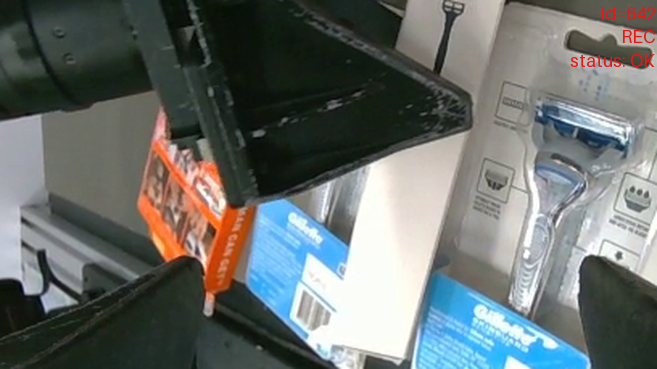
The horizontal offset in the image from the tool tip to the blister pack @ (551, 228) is 2.5 inches right.
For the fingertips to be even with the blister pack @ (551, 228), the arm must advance 2.7 inches.
